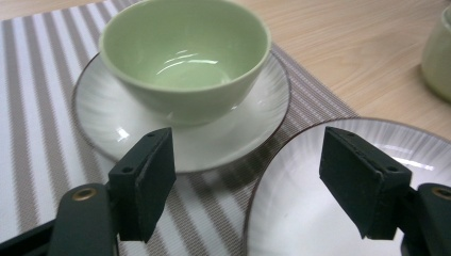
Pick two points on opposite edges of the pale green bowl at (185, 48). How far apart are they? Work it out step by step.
Physical size ≈ 10.4 cm
Edge pixels: (104, 61), (264, 61)
Size in pixels = 264 - 104 = 160 px
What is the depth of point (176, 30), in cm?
21.3
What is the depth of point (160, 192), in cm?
8.1
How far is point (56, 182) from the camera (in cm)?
17.6
